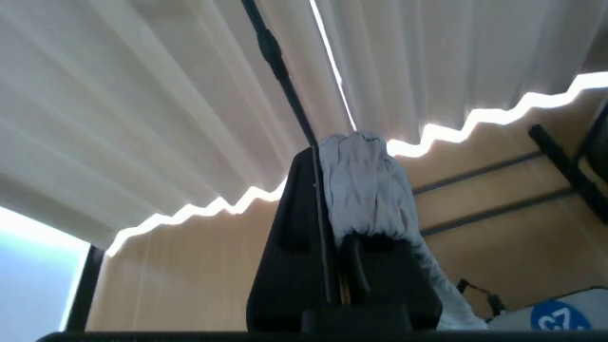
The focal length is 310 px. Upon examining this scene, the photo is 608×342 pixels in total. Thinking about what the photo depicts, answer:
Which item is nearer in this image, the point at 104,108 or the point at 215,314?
the point at 104,108

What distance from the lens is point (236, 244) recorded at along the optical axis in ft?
4.592

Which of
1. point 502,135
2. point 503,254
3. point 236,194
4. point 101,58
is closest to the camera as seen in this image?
point 101,58

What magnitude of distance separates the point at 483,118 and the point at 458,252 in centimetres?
56.9

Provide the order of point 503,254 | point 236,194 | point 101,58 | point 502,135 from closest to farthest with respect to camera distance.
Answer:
point 101,58 < point 503,254 < point 502,135 < point 236,194

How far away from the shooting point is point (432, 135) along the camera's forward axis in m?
1.304

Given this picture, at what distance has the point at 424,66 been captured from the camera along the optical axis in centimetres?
103.8

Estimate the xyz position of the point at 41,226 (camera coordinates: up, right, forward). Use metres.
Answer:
(-0.263, -1.154, 1.388)

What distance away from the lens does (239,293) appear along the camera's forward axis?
1273mm

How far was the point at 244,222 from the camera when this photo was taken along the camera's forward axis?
4.733ft

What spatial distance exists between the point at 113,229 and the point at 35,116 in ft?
2.660

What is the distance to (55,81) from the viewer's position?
881mm

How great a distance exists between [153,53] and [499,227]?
1201 millimetres

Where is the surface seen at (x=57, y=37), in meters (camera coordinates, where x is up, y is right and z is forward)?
(0.327, -0.610, 0.786)

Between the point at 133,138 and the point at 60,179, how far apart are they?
0.413 m

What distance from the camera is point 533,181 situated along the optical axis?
1.091m

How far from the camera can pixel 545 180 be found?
107.8 cm

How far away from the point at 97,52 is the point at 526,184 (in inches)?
55.42

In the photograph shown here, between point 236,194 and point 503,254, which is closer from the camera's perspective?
point 503,254

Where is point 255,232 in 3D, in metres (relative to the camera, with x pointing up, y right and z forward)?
(-0.285, -0.203, 1.395)

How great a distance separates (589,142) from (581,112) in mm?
189

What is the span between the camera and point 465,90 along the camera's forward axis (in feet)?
3.665

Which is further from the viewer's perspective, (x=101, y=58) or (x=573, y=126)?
(x=573, y=126)
